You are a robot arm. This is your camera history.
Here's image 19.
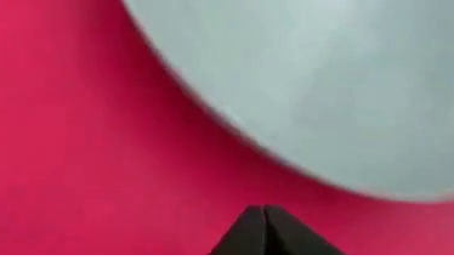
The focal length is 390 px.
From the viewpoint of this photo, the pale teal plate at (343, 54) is 210 millimetres away.
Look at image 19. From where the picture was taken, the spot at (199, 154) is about 163 millimetres away.
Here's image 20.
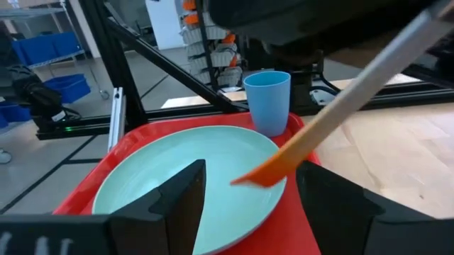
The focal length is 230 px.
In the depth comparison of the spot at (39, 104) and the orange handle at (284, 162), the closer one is the orange handle at (284, 162).
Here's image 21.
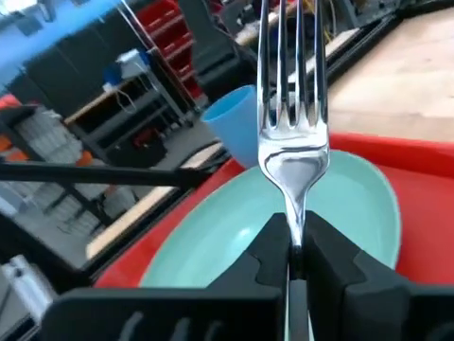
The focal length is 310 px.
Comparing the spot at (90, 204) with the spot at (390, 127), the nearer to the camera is the spot at (390, 127).
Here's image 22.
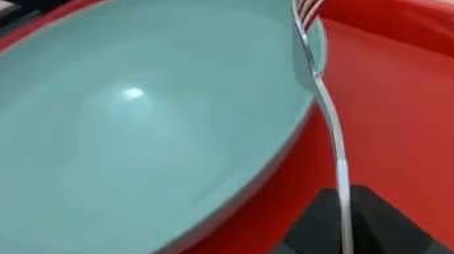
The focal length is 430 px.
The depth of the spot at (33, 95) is 309 millimetres.
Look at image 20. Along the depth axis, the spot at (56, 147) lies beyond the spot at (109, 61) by 1714 millimetres.
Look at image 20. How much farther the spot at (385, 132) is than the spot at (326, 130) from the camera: 296 millimetres.
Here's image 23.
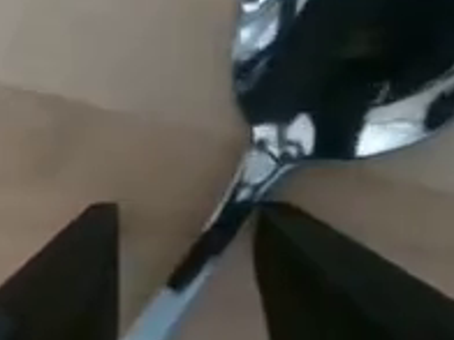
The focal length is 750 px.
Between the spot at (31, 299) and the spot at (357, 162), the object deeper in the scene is the spot at (357, 162).
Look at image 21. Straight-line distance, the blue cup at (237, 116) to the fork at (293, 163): 261 millimetres.
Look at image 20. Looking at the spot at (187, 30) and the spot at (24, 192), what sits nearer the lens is the spot at (24, 192).
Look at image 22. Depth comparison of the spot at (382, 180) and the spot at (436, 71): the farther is the spot at (436, 71).
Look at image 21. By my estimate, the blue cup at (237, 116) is 356 millimetres from the camera.
